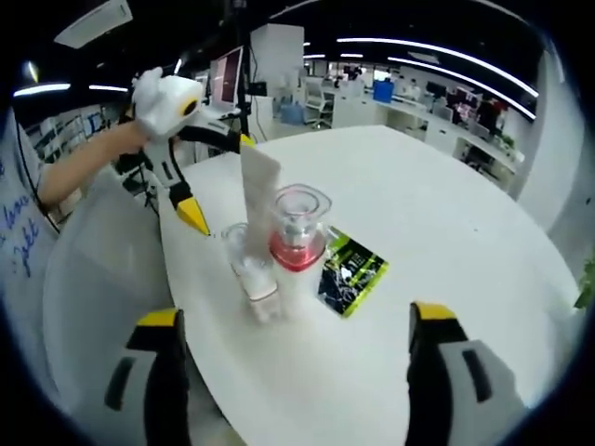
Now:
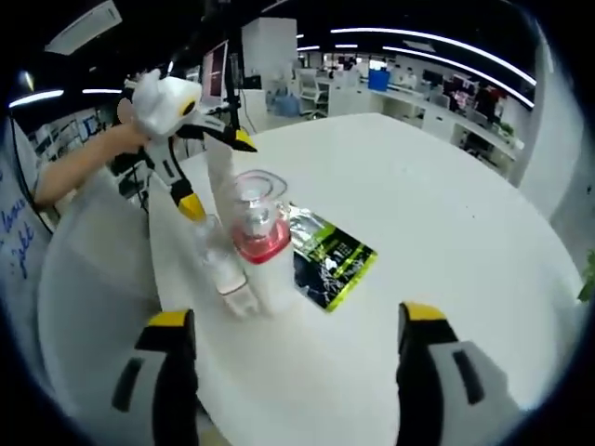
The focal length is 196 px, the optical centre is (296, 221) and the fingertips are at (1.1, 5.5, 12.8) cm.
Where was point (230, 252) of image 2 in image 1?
[266, 260]
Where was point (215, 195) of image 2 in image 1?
[248, 205]
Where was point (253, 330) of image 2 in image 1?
[272, 334]
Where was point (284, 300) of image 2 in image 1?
[304, 306]
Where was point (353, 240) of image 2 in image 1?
[366, 250]
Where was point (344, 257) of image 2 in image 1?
[358, 267]
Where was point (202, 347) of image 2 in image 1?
[218, 349]
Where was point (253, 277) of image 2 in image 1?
[285, 284]
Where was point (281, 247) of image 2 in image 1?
[317, 257]
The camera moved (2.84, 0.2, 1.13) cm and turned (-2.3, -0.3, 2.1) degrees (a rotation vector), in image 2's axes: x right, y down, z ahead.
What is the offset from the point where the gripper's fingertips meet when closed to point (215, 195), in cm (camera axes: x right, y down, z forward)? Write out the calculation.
In image 1: (248, 205)
Lens distortion: too large to triangulate
Estimated depth ~ 15.9 cm
Right of the camera ~ -7.0 cm
Down from the camera ~ -2.3 cm
Offset = (right, down, depth) - fingertips = (-7.0, -2.3, 15.9) - (1.1, 5.5, 12.8) = (-8.1, -7.8, 3.1) cm
Would closing now pinch that exact spot? no
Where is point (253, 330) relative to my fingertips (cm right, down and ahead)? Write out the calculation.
In image 1: (272, 334)
Lens distortion: too large to triangulate
Estimated depth ~ 20.0 cm
Right of the camera ~ -5.0 cm
Down from the camera ~ 12.8 cm
Offset = (right, down, depth) - fingertips = (-5.0, 12.8, 20.0) - (1.1, 5.5, 12.8) = (-6.1, 7.3, 7.2) cm
Would closing now pinch that exact spot? no
